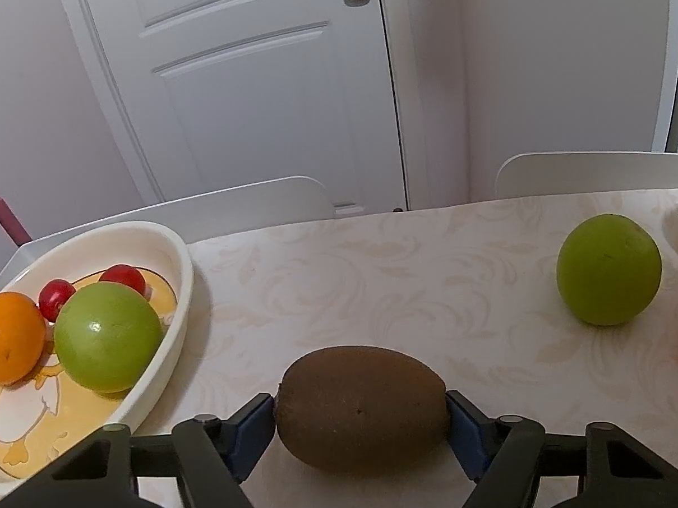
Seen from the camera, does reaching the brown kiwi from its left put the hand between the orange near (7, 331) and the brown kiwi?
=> yes
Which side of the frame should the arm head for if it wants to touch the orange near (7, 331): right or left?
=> left
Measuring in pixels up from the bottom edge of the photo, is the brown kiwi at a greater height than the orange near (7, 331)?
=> no
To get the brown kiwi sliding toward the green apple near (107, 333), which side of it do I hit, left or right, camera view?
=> right
